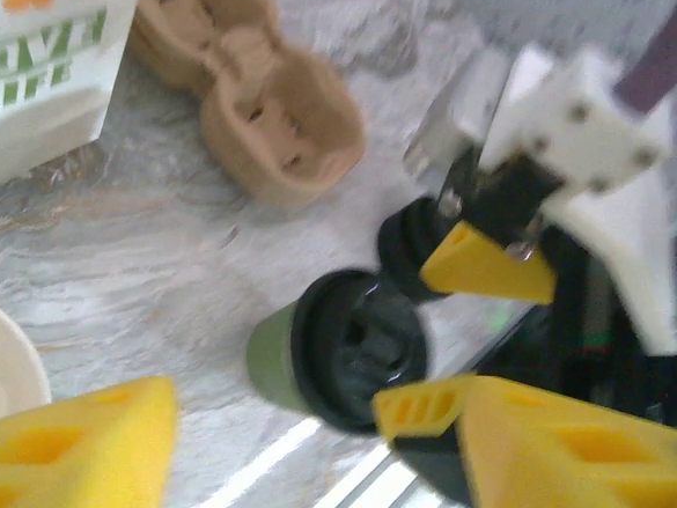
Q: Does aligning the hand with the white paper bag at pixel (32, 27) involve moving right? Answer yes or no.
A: no
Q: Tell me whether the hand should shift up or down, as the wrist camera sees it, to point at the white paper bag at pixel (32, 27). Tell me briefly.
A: Up, toward the white paper bag at pixel (32, 27).
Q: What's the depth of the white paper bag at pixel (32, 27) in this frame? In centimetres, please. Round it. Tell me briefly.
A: The depth is 18 cm.
